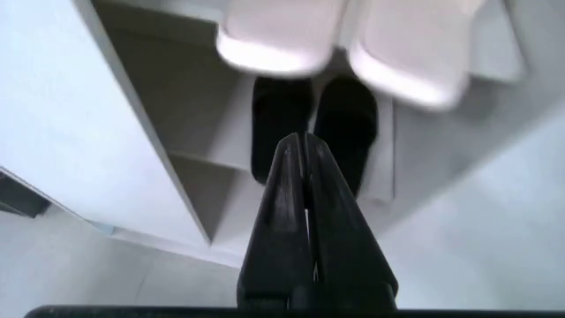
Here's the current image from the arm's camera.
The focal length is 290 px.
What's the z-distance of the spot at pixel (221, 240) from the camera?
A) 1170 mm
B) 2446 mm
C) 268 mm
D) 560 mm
D)
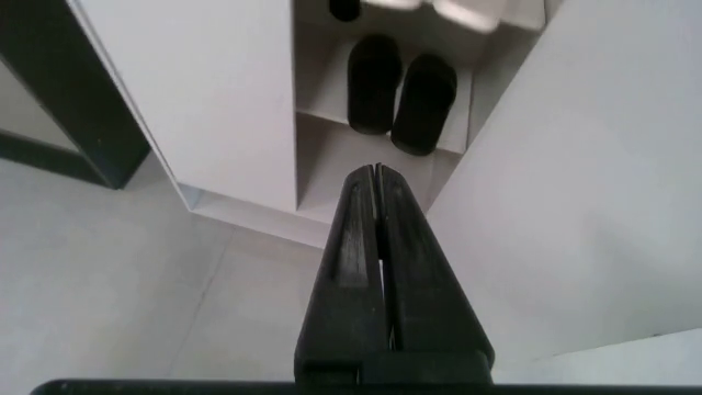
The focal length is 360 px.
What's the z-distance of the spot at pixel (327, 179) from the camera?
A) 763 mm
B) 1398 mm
A)
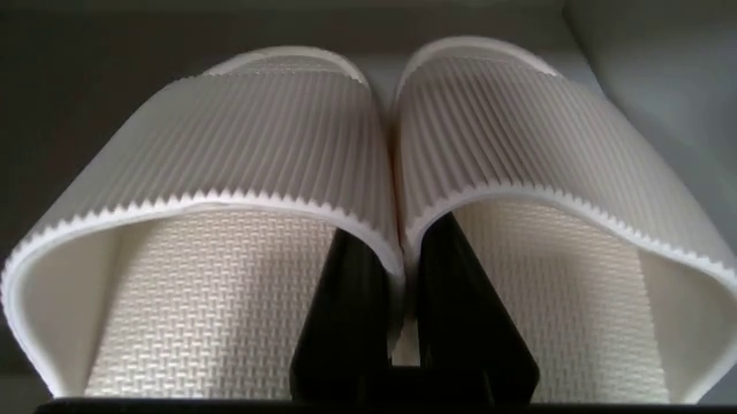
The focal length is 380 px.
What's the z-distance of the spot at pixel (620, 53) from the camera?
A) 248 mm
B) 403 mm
A)
